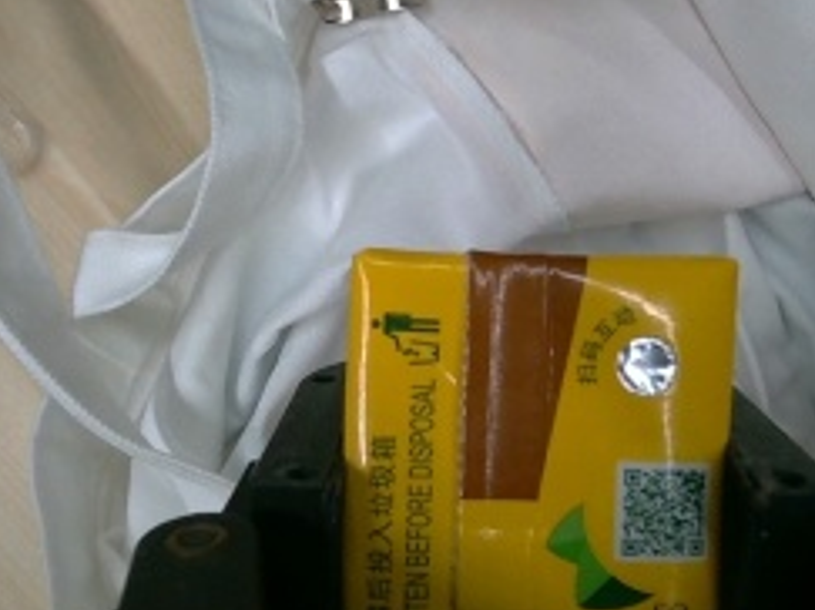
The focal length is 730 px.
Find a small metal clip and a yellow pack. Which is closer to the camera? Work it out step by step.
Small metal clip: at (343, 5), depth ~ 21.3 cm
Yellow pack: at (541, 367), depth ~ 7.4 cm
Compare the depths: 7.4 < 21.3
Closer: yellow pack
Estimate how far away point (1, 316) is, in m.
0.16
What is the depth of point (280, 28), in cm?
19.1
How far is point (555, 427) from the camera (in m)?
0.07
